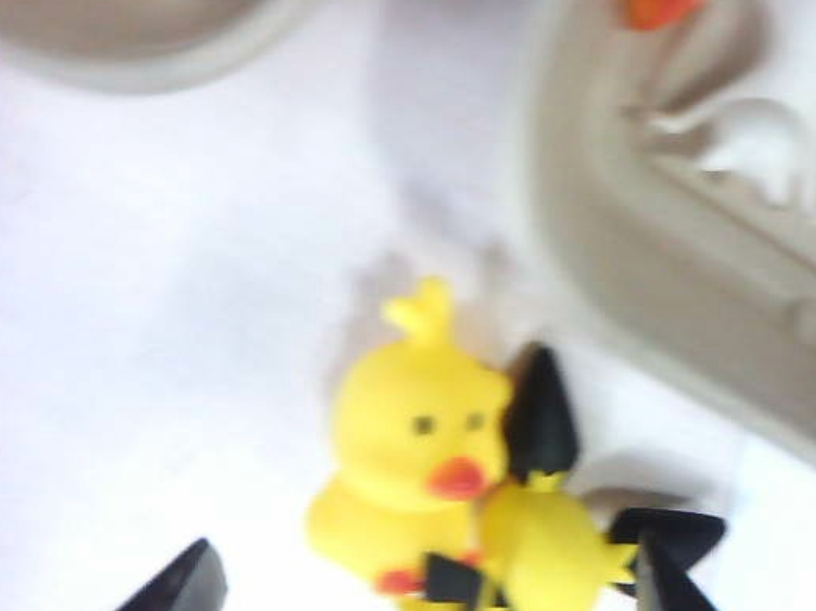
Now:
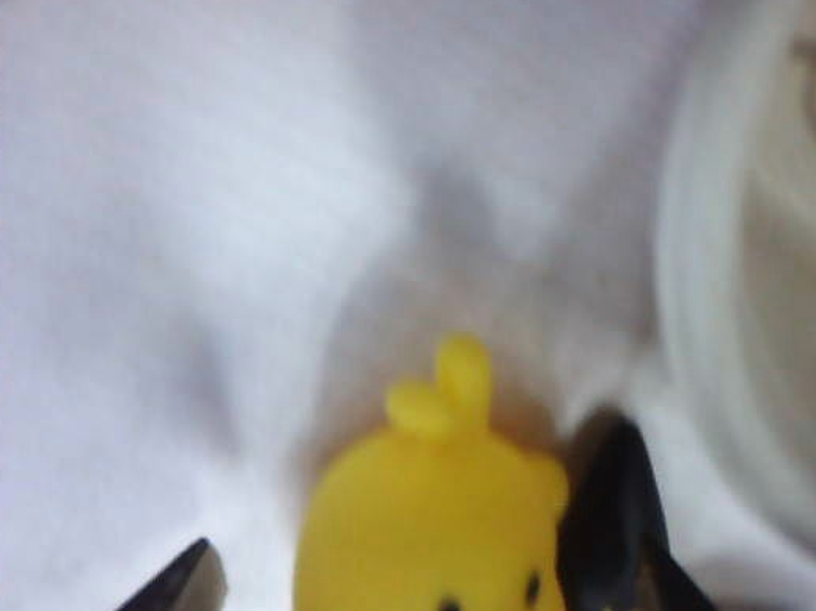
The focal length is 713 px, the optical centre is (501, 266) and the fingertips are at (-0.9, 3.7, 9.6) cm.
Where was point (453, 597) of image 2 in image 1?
[421, 415]
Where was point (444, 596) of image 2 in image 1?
[415, 415]
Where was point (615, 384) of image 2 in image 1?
[539, 326]
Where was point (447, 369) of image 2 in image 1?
[424, 295]
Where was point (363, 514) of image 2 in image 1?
[370, 376]
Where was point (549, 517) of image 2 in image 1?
[493, 398]
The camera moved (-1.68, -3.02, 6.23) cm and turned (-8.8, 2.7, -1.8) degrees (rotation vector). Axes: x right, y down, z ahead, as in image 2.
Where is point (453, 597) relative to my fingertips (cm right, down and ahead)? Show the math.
Same point in image 1: (421, 415)
Lens distortion: small
Without the rotation = (421, 415) rotated by (8.8, -2.7, 1.8) degrees = (386, 301)
Parallax in y = 301 - 597 = -296 px
Pixels from centre = 301 - 266 = 35 px
Depth = (focal length × move down - pixels from centre × move ahead) / parallax = (713 × (-3.02) - 35 × 6.23) / (-296) = (-2153.26 - 218.05) / (-296) = -2371.31 / (-296) = 8.0 cm
Right of the camera = (x - centre x) × depth / focal length = (453 - 501) × 8.0 / 713 = -0.5 cm
Down from the camera = (y - centre y) × depth / focal length = (597 - 266) × 8.0 / 713 = 3.7 cm
From the fingertips = (right, down, depth) - fingertips = (-0.5, 3.7, 8.0) - (-0.9, 3.7, 9.6) = (0.4, 0.0, -1.6) cm
Between the fingers? yes
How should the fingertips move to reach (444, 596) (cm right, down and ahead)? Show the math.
Same point in image 1: (415, 415)
Lens distortion: small
Without the rotation = (415, 415) rotated by (8.8, -2.7, 1.8) degrees = (380, 301)
Parallax in y = 301 - 596 = -295 px
Pixels from centre = 301 - 266 = 35 px
Depth = (focal length × move down - pixels from centre × move ahead) / parallax = (713 × (-3.02) - 35 × 6.23) / (-295) = (-2153.26 - 218.05) / (-295) = -2371.31 / (-295) = 8.0 cm
Right of the camera = (x - centre x) × depth / focal length = (444 - 501) × 8.0 / 713 = -0.6 cm
Down from the camera = (y - centre y) × depth / focal length = (596 - 266) × 8.0 / 713 = 3.7 cm
From the fingertips = (right, down, depth) - fingertips = (-0.6, 3.7, 8.0) - (-0.9, 3.7, 9.6) = (0.3, 0.0, -1.6) cm
Between the fingers? yes
